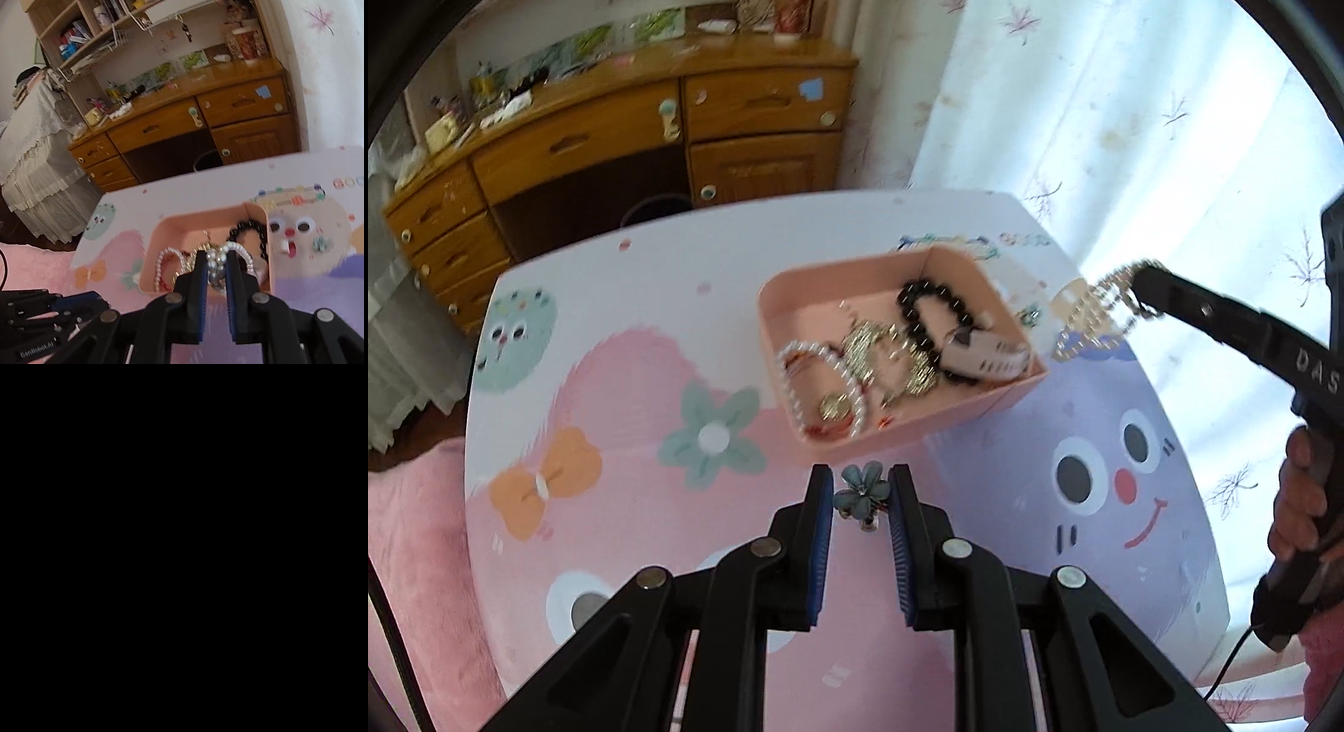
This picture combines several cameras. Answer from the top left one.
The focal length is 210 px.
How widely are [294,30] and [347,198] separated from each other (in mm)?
332

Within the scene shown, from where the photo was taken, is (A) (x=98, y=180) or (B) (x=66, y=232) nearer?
(A) (x=98, y=180)

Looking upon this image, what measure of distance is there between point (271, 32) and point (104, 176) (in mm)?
1151

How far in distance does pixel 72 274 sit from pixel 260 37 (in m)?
1.221

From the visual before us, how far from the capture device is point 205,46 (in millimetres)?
1062

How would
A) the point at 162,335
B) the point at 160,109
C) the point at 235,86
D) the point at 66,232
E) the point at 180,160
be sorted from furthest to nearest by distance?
the point at 66,232
the point at 180,160
the point at 160,109
the point at 235,86
the point at 162,335

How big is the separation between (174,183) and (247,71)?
551 millimetres

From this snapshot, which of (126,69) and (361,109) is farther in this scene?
(126,69)

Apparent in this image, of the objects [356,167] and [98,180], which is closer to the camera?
[356,167]

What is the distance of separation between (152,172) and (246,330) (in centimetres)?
125.8

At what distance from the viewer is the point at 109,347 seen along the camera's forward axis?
0.049 m

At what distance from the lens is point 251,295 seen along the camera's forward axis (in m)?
0.073

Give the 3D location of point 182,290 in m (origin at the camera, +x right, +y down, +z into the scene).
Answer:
(-0.001, 0.047, 0.084)

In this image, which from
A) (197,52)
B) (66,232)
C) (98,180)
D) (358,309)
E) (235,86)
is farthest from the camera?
(66,232)

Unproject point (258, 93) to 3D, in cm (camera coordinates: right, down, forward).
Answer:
(26.6, -32.9, 69.6)

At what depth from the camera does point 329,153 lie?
33.2cm

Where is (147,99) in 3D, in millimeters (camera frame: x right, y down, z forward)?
(-177, -399, 972)

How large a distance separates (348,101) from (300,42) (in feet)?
0.512

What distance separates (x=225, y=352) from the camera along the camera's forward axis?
0.610ft

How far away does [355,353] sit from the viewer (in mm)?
33

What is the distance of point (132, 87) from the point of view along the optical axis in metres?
1.364

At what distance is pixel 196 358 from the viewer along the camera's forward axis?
19.3 centimetres

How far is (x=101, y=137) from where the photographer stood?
1.033 meters
